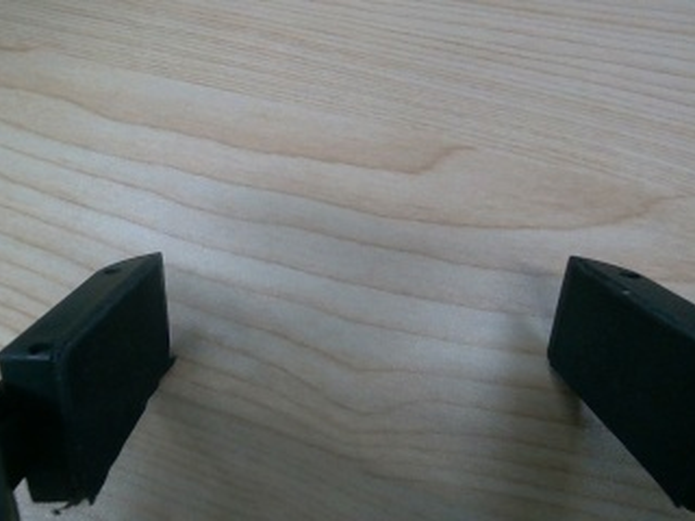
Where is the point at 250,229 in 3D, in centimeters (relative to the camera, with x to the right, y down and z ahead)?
(-2.4, -0.8, 11.3)

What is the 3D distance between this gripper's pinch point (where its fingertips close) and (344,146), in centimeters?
3.9

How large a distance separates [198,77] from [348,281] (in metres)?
0.08

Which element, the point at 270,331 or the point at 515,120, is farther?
the point at 515,120

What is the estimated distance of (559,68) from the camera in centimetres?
14.5

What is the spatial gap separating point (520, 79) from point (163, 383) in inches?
5.02

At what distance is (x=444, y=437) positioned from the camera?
9.4 centimetres

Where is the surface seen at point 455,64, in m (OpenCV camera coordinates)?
(0.032, -0.059, 0.144)

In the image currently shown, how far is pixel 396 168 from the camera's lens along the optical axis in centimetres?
12.4

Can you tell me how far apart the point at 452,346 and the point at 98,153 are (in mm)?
102

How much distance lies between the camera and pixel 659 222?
0.396 feet

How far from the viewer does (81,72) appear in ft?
0.44

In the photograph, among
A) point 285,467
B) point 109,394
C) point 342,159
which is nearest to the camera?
point 109,394

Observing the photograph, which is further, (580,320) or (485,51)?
(485,51)

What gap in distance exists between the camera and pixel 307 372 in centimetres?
9.8

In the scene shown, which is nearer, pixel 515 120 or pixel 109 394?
pixel 109 394

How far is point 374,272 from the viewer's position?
0.360ft

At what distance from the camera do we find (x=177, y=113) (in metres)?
0.13

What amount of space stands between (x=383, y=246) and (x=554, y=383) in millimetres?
46

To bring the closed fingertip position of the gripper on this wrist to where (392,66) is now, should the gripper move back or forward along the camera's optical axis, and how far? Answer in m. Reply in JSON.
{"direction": "forward", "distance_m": 0.030}

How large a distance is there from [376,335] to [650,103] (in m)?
0.11

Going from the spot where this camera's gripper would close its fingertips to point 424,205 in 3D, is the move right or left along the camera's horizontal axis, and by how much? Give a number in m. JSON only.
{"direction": "right", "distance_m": 0.019}

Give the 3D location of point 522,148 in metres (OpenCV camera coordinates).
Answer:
(0.046, -0.030, 0.130)

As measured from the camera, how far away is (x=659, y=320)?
2.68 inches

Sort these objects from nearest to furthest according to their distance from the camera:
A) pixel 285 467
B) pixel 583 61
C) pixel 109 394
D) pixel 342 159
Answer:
pixel 109 394 → pixel 285 467 → pixel 342 159 → pixel 583 61

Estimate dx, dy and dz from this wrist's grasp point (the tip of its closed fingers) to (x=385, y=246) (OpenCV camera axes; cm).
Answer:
(0.9, -1.0, 0.0)

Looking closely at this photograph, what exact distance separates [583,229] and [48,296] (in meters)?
0.13
